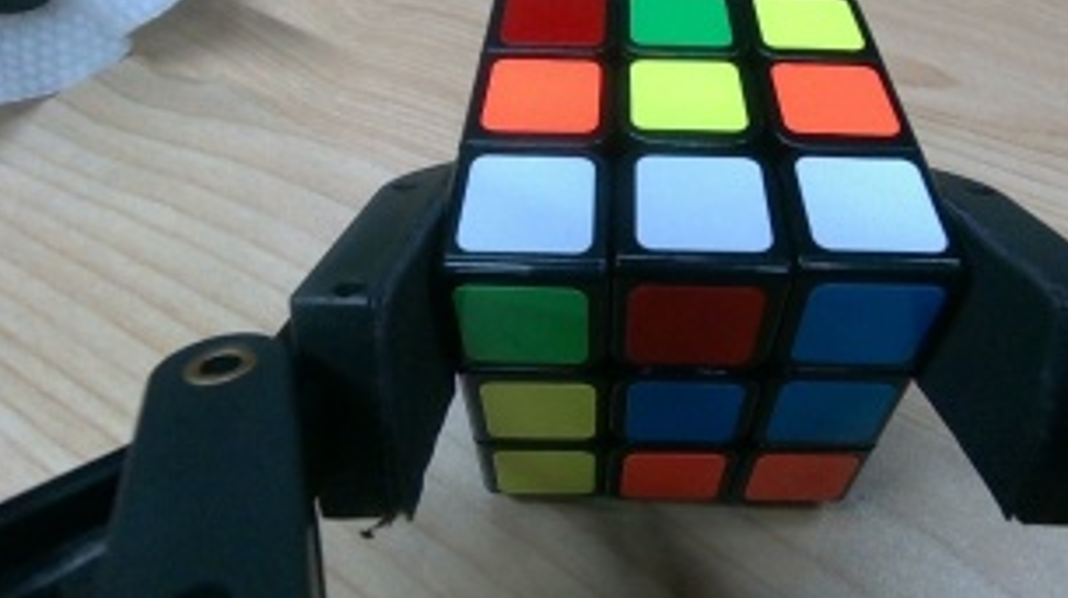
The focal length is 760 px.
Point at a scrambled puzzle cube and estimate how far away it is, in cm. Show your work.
Pixel: (705, 264)
Edge pixels: (450, 237), (957, 253)
Size in pixels = √((957 - 450)² + (253 - 237)²) = 507 px
True size ≈ 5.2 cm
Depth = focal length · true size / size in pixels = 760 · 5.2 / 507 = 7.8 cm
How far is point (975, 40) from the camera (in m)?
0.197
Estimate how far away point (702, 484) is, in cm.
11.3
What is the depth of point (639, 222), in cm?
7.8
